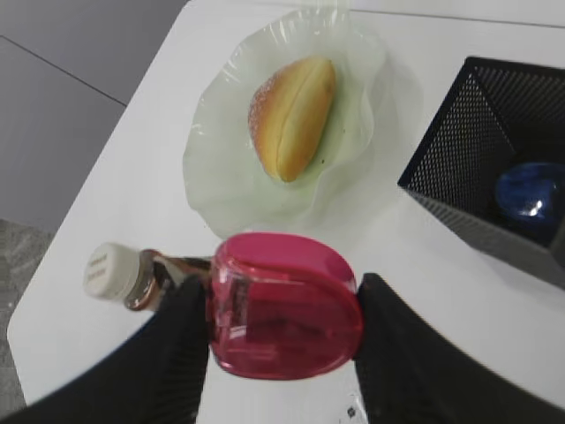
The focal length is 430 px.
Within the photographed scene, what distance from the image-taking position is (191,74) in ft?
2.016

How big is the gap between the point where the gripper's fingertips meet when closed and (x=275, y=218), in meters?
0.270

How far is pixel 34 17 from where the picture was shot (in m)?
0.967

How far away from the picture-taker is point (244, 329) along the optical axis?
10.8 cm

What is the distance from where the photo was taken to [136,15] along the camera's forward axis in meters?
1.078

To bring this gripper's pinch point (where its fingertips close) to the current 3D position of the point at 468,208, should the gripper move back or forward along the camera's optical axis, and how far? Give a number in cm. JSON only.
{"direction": "forward", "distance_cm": 15.1}

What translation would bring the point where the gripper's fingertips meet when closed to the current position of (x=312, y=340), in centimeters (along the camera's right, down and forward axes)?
(0.8, 1.1, -1.1)

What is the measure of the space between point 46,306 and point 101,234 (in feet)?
0.499

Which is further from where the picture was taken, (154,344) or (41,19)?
(41,19)

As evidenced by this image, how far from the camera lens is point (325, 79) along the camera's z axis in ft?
1.275

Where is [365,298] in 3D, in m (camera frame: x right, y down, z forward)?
(0.019, 0.024, 0.103)

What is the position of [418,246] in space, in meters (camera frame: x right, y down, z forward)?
(0.096, 0.036, 0.311)

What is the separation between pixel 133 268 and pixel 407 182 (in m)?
0.162

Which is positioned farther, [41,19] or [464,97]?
[41,19]

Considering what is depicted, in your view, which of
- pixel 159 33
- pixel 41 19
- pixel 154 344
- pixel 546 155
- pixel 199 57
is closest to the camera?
pixel 154 344

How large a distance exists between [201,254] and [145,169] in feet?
0.669

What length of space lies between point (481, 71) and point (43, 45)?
1059 mm

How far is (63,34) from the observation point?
1.015 metres

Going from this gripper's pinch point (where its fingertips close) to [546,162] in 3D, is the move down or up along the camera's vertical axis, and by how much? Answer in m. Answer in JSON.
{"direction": "up", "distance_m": 0.045}

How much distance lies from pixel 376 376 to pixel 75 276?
2.060 ft

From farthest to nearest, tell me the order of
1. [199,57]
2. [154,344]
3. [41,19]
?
1. [41,19]
2. [199,57]
3. [154,344]

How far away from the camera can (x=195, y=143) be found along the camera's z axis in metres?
0.455

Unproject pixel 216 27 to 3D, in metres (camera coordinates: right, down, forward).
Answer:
(-0.095, -0.236, 0.613)

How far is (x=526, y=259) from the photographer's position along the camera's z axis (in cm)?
21.3

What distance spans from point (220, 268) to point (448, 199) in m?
0.185

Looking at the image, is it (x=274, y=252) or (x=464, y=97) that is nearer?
(x=274, y=252)

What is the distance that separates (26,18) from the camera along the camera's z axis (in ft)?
3.145
